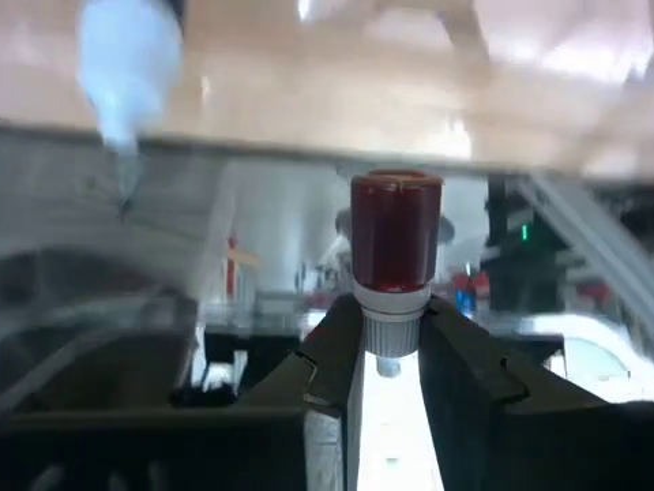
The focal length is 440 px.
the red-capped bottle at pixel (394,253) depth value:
3.4 inches
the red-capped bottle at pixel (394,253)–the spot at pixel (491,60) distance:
3.5 inches
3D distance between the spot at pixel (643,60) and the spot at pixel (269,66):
4.8 inches
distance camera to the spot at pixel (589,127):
7.1 inches
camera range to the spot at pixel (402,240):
3.4 inches
